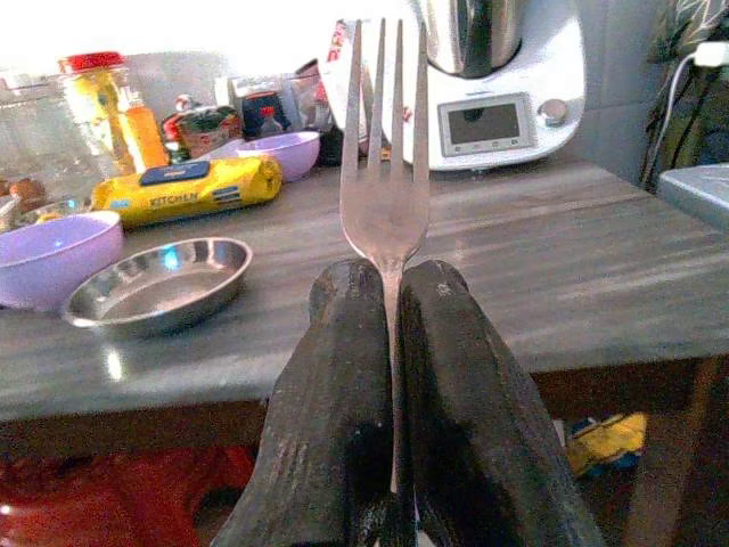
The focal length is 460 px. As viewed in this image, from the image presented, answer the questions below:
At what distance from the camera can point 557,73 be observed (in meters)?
0.60

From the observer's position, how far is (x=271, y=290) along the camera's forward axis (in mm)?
394

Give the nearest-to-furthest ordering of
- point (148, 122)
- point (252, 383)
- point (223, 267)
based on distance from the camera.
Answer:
point (252, 383)
point (223, 267)
point (148, 122)

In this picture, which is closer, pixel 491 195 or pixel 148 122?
pixel 491 195

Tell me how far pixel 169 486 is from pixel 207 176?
421 millimetres

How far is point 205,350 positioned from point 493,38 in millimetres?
546

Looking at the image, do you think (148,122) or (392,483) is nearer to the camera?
(392,483)

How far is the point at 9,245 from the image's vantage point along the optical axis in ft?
1.53

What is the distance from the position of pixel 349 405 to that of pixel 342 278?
3.3 centimetres

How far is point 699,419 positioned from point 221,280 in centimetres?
37.8

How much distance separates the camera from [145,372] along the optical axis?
0.31m

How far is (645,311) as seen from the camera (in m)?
0.29

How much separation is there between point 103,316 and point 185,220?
0.27 metres

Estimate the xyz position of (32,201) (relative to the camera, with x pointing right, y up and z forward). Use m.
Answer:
(-0.590, 0.117, 0.810)

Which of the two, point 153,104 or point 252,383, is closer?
point 252,383

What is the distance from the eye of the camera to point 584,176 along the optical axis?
555 millimetres

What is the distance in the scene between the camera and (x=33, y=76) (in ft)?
2.77

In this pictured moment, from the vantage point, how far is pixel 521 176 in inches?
23.26

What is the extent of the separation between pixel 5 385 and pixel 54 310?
0.347ft

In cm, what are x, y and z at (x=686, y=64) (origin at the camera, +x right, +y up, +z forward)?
(47.9, 30.4, 69.0)

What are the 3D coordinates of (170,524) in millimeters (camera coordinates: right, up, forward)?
(-265, -347, 619)

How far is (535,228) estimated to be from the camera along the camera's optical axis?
1.425 ft

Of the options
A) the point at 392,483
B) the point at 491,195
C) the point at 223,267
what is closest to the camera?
the point at 392,483
